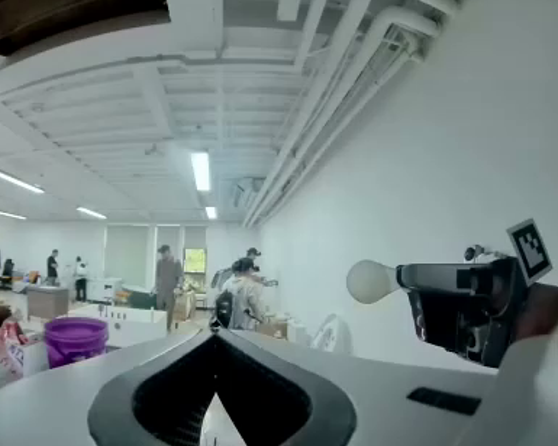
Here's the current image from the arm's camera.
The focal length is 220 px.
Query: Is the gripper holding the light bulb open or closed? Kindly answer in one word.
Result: Closed
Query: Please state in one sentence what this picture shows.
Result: The picture shows a wide-angle view of a white room in which several people are standing, with a light bulb held by a black device at the right and a purple bucket at the left.
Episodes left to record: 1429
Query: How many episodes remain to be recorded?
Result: There are 1429 episodes left to record.
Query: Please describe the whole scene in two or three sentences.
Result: The scene is a bright indoor workspace with white walls, exposed white pipes and beams on the ceiling, and fluorescent lights. Several people stand among tables and boxes in the background, and a purple bucket sits at the left. At the right, a black device bearing a black-and-white square marker holds a pale light bulb.
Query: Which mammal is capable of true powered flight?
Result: The bat
Query: How far apart are the purple tub at (x=77, y=339) and pixel (x=74, y=165) in real space, point to point (meters)? Answer in JSON.
Result: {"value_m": 3.30}
